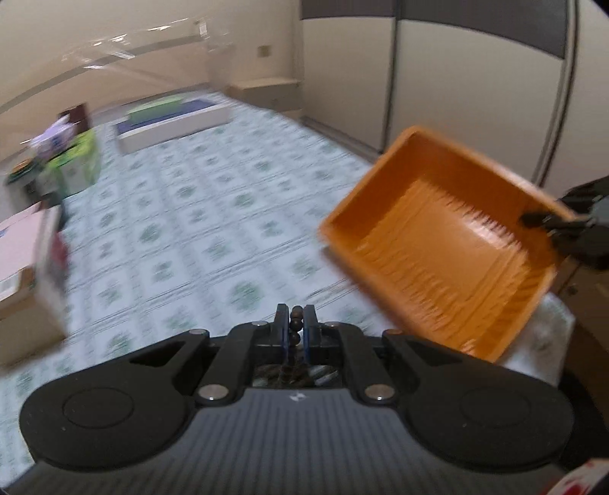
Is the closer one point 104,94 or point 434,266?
point 434,266

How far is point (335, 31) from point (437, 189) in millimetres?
1585

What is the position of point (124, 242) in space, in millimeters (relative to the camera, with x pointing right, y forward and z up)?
(-284, 407, -2)

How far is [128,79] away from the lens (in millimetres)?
1255

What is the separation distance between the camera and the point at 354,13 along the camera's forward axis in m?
1.21

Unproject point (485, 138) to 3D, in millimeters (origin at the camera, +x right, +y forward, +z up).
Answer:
(818, 965, 445)

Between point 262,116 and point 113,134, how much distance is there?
1.920 ft

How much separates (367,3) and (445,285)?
1.57 meters

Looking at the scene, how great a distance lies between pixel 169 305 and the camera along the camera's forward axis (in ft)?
1.05

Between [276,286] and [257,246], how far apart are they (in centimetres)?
8.0

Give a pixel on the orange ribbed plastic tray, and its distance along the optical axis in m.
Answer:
(438, 244), 0.349 m

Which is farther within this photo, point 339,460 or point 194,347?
point 194,347

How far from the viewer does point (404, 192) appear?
394 millimetres

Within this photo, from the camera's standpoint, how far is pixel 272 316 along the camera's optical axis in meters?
0.31

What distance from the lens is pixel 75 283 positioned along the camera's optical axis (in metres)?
0.34

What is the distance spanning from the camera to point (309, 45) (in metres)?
1.65

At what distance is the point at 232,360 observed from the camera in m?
0.07

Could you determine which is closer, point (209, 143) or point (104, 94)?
point (209, 143)
